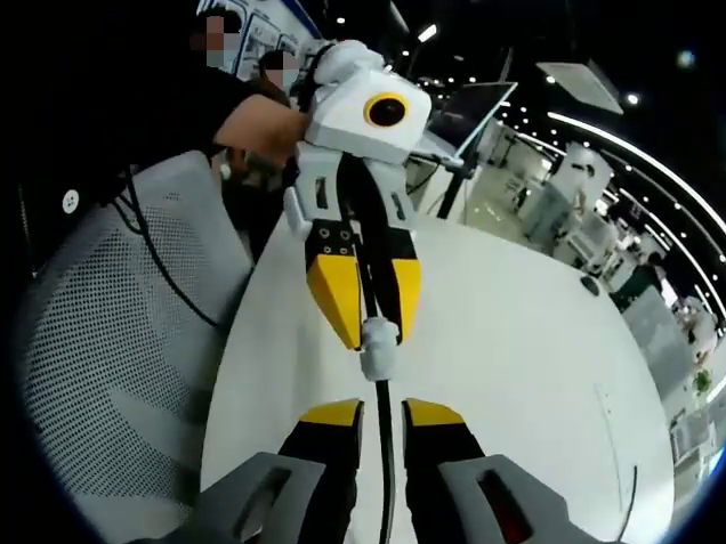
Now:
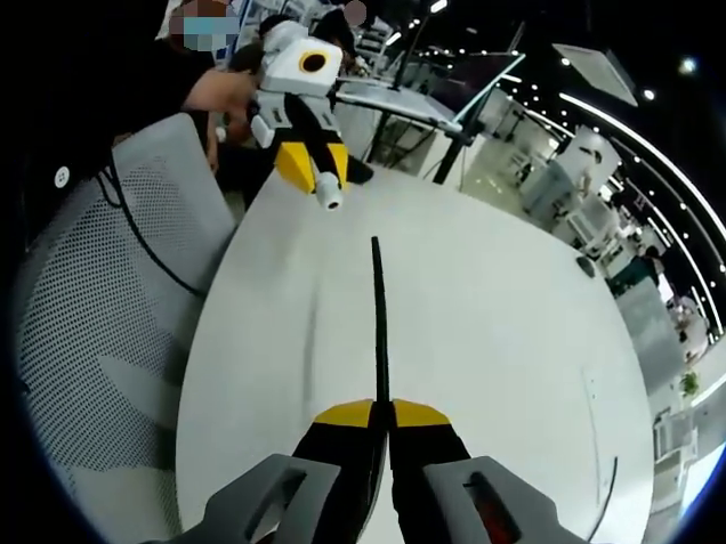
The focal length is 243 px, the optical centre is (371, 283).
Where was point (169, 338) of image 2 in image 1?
[189, 376]
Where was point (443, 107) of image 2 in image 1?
[444, 143]
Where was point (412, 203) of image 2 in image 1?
[421, 240]
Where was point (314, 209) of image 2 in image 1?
hidden
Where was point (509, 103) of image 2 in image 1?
[500, 128]
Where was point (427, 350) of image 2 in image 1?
[448, 382]
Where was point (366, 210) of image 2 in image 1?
hidden
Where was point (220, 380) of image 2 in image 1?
[246, 419]
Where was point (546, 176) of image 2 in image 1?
[542, 198]
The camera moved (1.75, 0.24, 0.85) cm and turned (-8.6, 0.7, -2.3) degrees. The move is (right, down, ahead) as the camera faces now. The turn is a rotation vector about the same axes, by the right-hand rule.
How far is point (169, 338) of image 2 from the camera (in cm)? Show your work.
Match in image 1: (189, 376)
Lens distortion: too large to triangulate
Depth ~ 16.5 cm
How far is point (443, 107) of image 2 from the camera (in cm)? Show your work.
Match in image 1: (444, 143)
Lens distortion: too large to triangulate
Depth ~ 43.5 cm
